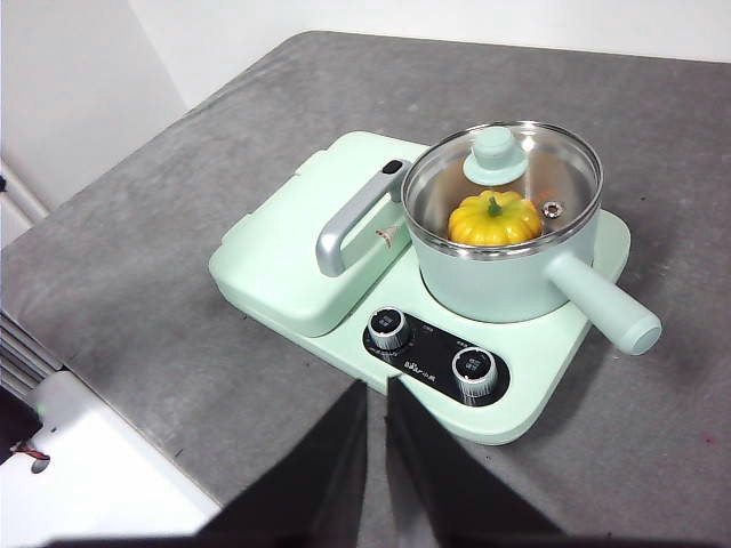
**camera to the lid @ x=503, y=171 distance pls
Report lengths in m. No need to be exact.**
roughly 0.40 m

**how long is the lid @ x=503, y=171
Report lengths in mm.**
roughly 154 mm

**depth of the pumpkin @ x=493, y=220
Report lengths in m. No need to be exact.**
roughly 0.44 m

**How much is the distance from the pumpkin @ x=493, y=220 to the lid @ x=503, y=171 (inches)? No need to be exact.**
roughly 2 in

